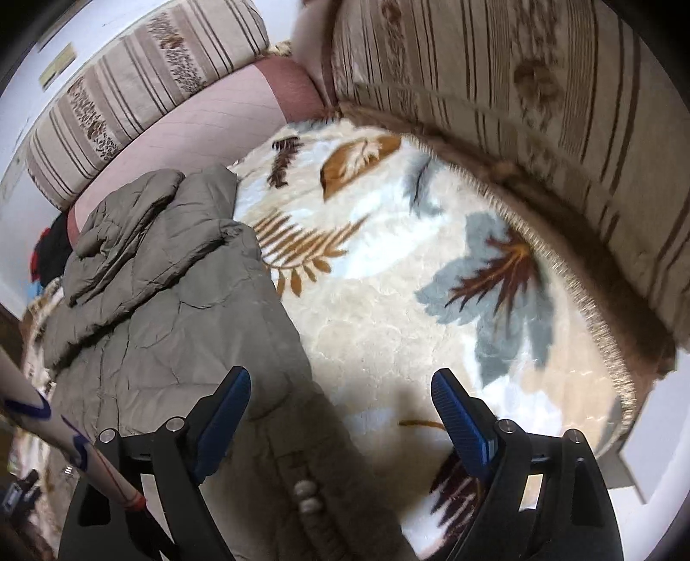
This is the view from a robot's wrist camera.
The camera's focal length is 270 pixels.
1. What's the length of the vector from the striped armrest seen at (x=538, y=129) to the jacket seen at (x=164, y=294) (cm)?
40.6
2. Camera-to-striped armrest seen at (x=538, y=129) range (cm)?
14.7
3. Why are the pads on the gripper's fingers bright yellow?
They aren't yellow; they're dark blue.
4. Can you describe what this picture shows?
A black gripper with blue pads is held over a sofa with striped, patterned upholstery, where a puffy grayish-brown garment lies on a cream cover printed with leaves.
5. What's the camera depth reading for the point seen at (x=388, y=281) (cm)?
20.5
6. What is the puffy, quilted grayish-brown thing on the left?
It looks like a padded jacket or coat.
